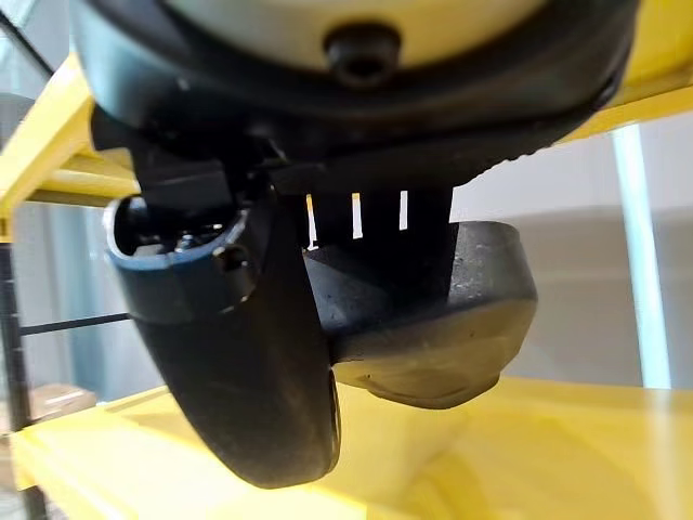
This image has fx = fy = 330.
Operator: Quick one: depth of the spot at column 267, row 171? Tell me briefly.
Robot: The range from the camera to the spot at column 267, row 171 is 0.061 meters.
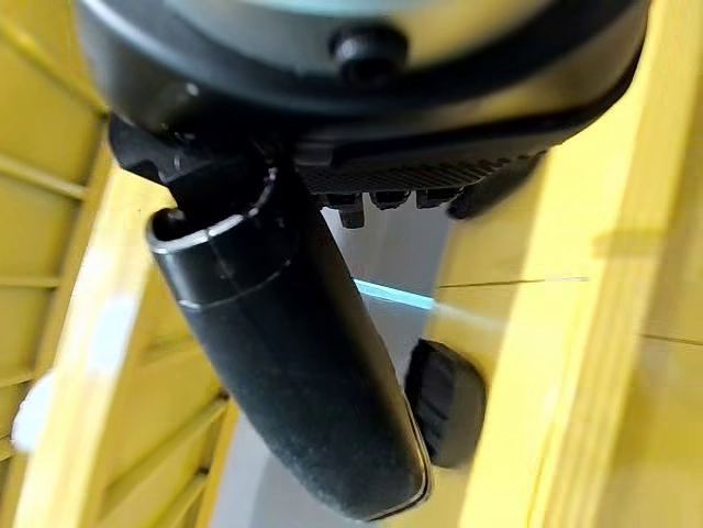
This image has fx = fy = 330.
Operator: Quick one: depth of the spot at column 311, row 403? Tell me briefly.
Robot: The range from the camera to the spot at column 311, row 403 is 0.070 meters.
